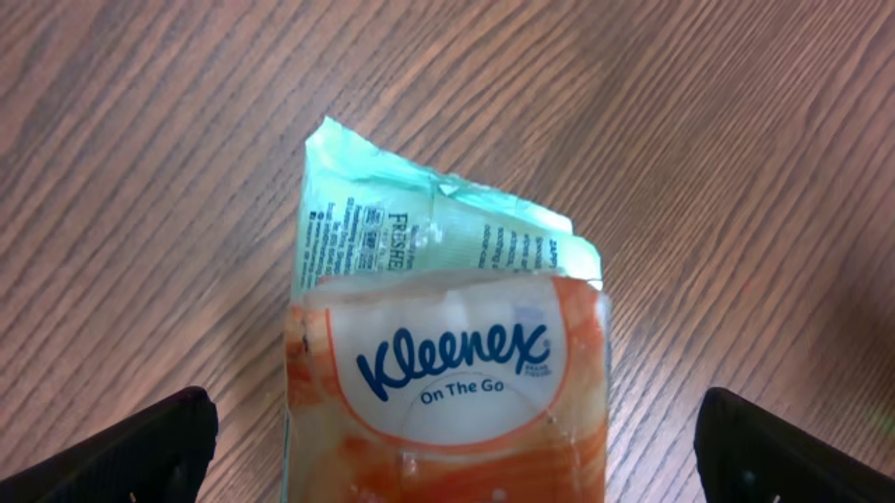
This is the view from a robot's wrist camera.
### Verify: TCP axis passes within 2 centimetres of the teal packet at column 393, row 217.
no

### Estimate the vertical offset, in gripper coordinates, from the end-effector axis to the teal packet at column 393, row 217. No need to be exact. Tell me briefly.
Move the gripper 4 centimetres up.

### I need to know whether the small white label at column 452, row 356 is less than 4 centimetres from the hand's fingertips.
yes

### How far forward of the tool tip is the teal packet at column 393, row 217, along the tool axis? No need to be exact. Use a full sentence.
The gripper's remaining advance to be level with the teal packet at column 393, row 217 is 2 centimetres.

